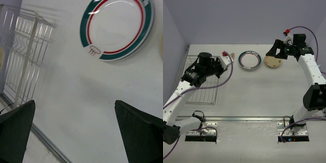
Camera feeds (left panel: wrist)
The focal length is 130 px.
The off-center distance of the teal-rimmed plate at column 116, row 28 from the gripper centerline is 117 mm right.
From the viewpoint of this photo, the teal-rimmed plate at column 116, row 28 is 365 mm away.
